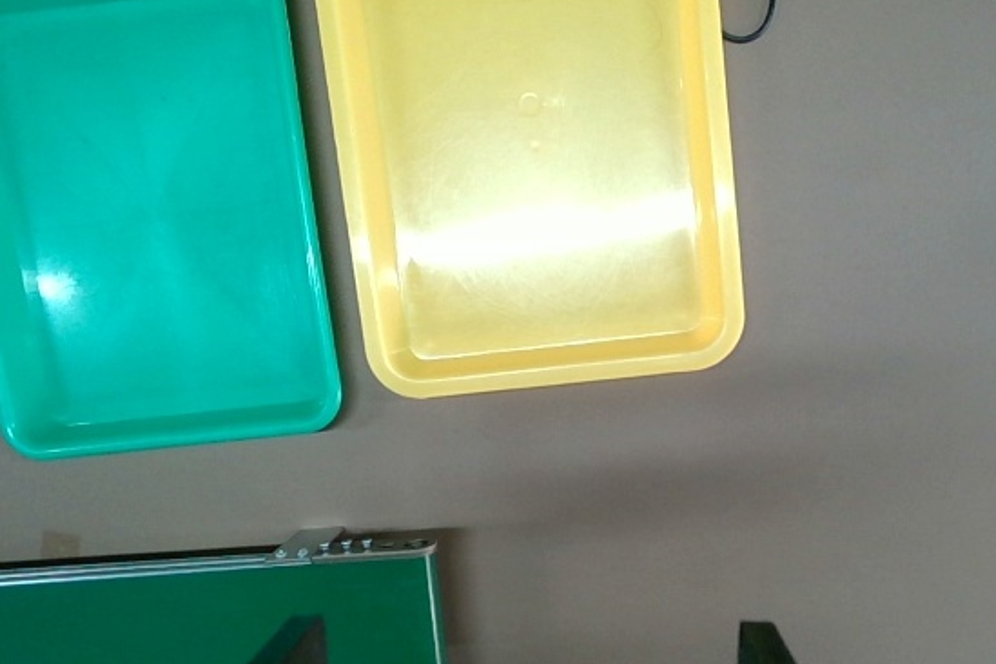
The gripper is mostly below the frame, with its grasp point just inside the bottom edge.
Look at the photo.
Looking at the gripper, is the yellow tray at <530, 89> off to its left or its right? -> left
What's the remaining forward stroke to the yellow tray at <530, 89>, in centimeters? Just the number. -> 35.8
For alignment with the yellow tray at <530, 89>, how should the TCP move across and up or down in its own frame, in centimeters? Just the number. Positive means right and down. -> (-2.4, -22.6)
